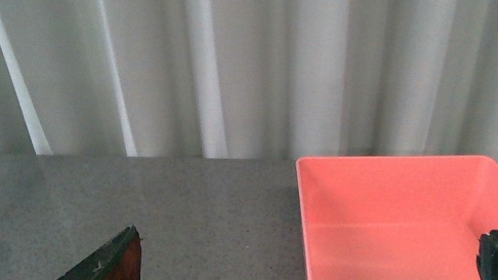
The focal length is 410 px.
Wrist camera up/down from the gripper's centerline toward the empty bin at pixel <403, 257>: down
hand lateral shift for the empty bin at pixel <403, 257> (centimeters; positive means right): 15.3
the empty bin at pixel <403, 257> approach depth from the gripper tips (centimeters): 28.6
